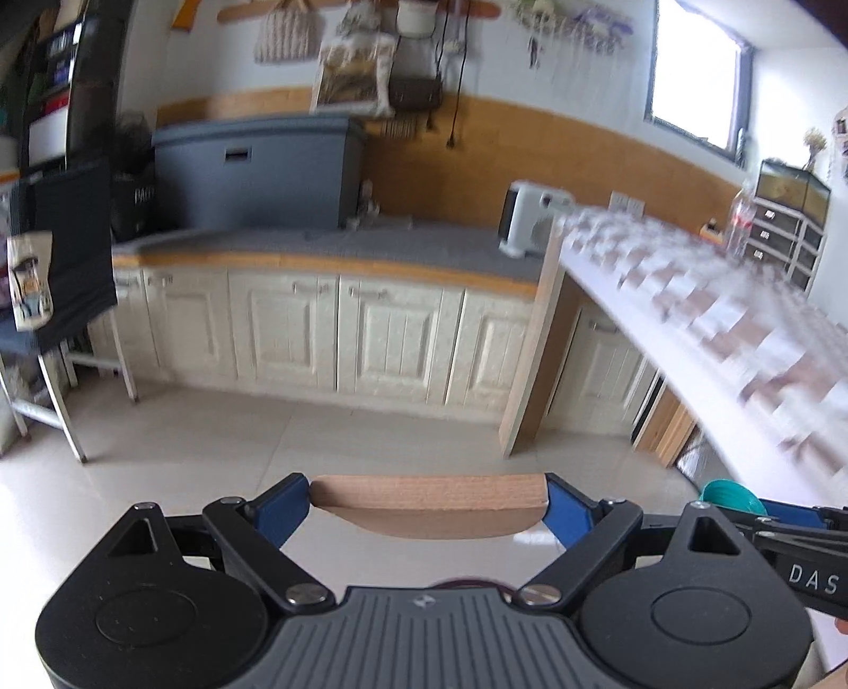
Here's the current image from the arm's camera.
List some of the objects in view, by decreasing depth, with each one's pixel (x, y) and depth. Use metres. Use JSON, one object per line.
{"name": "white drawer organizer", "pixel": [378, 344], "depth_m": 1.136}
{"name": "black handbag", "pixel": [406, 94], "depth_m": 1.121}
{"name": "white toaster", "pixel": [530, 209], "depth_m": 1.056}
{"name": "gray storage box", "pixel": [300, 171], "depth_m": 1.032}
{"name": "clear plastic bottle", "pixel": [738, 229], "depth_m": 0.651}

